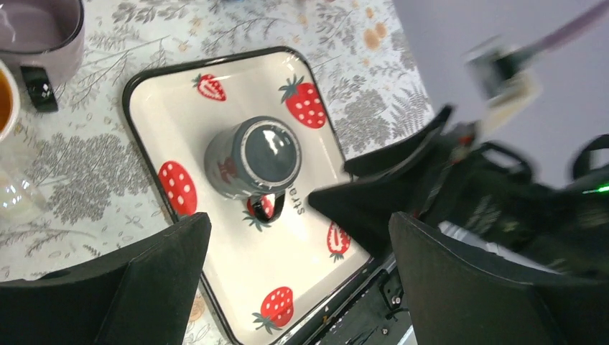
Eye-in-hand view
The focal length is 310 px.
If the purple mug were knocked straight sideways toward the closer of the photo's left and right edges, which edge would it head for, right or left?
Left.

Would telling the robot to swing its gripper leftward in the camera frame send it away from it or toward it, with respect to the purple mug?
Toward it.

